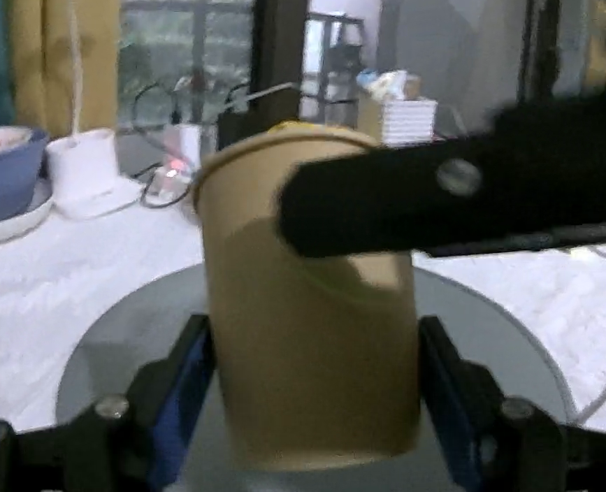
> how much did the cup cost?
i can't tell what it cost from a photo.
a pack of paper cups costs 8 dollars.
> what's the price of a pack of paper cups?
a pack costs 8 dollars.
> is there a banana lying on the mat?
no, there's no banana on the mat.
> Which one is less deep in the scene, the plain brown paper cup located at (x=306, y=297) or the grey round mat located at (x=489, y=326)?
The plain brown paper cup
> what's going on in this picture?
a black gripper is around a plain brown paper cup over a grey round mat on a white surface, with some cables and a window in the background.
